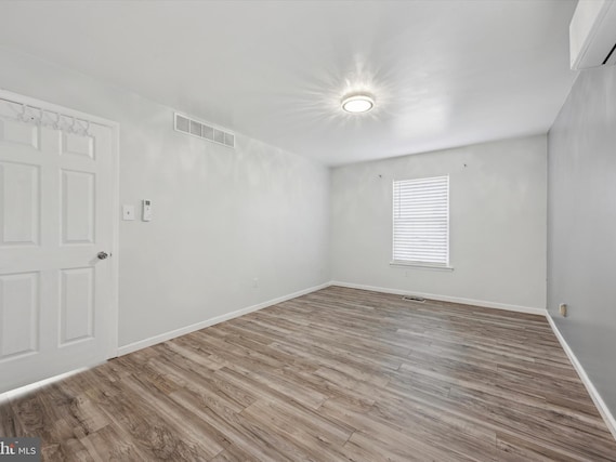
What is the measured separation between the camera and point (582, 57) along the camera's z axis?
4.76 feet

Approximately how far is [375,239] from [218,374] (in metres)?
3.88

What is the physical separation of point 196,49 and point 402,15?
4.92 ft

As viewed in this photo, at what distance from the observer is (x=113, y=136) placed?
2.64 meters

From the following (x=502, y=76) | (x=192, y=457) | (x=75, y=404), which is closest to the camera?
(x=192, y=457)

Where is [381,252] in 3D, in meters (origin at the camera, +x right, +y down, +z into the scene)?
(1.45, 0.43, 5.35)

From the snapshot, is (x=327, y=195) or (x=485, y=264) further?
(x=327, y=195)

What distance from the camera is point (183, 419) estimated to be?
1.80 metres

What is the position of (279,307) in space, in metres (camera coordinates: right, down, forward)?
(-0.44, 1.22, 4.36)

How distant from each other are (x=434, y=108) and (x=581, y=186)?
1.56 meters

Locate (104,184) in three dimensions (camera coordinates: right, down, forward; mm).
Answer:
(-1885, -432, 2568)

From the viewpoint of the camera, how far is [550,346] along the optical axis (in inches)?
111

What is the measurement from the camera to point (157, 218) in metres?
3.00

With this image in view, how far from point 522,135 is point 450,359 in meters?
3.45

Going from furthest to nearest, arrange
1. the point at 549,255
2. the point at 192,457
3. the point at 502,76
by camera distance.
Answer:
the point at 549,255, the point at 502,76, the point at 192,457

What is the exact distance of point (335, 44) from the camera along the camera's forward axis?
2023mm

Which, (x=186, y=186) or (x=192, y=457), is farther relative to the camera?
(x=186, y=186)

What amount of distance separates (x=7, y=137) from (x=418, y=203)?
5.14 m

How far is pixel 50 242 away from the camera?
2.28 meters

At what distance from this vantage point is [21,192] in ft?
7.02

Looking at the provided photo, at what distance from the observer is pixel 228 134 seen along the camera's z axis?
375 centimetres

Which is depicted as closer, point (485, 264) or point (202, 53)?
point (202, 53)

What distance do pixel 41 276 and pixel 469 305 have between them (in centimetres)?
529
